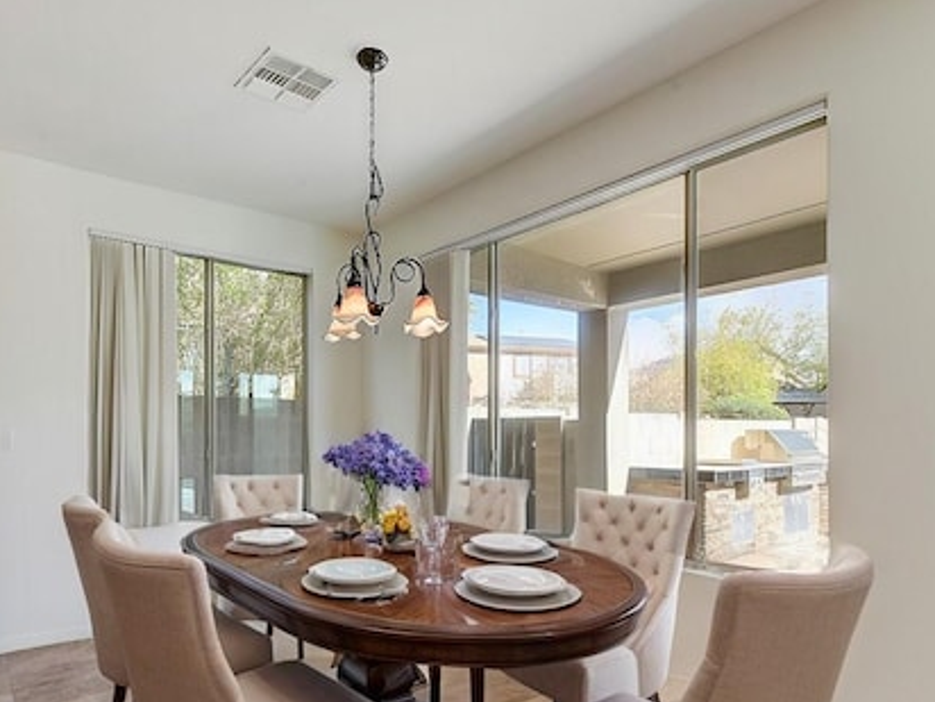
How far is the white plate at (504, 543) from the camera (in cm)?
214.6
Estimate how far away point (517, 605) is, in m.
1.531
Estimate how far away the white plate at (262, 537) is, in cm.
232.0
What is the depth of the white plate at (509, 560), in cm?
205.7
